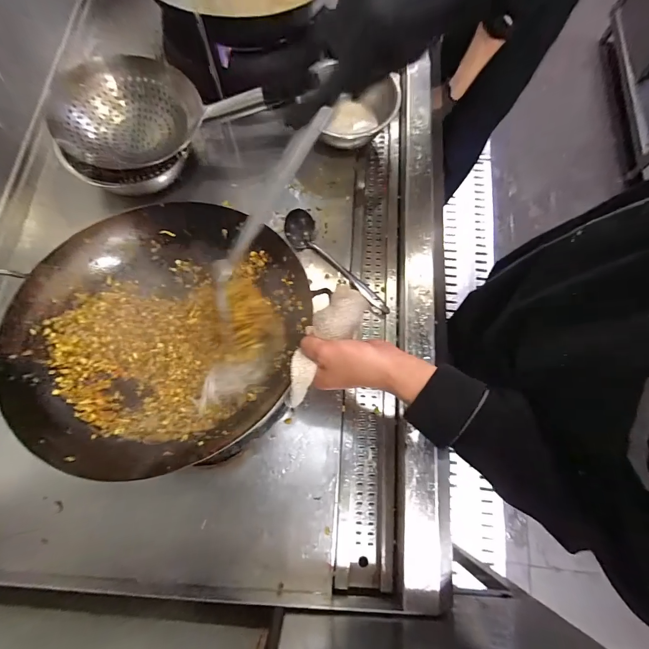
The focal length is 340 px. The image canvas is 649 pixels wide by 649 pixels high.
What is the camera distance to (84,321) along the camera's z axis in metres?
0.490

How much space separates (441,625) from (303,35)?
110.0cm

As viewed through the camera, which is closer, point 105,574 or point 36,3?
point 105,574

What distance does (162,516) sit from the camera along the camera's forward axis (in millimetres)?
504

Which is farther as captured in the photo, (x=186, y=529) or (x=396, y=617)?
(x=186, y=529)

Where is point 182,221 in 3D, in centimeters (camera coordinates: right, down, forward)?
(-22.5, -16.1, 54.5)

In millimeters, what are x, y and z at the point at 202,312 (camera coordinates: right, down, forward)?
(-180, -15, 496)

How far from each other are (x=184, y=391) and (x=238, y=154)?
560mm

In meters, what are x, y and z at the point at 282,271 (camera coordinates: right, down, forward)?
(-0.063, -0.076, 0.509)

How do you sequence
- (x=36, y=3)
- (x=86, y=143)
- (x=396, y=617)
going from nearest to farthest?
(x=396, y=617) < (x=86, y=143) < (x=36, y=3)

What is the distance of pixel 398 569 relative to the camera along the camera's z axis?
0.495 metres

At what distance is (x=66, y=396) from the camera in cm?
43.4

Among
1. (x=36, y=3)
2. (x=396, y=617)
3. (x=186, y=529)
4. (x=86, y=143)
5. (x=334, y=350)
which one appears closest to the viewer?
(x=334, y=350)

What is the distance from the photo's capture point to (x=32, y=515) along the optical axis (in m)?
0.509

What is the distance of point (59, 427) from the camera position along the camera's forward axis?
1.299ft

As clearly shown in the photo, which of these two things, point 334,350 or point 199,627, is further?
point 199,627

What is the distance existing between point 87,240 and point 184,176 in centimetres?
26.9

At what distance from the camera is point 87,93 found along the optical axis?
2.156ft

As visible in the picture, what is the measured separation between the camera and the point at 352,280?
2.189 ft

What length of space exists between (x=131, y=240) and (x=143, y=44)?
24.73 inches

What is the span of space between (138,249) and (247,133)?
38.8 cm

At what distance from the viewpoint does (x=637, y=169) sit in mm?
1543

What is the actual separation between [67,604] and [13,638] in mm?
71
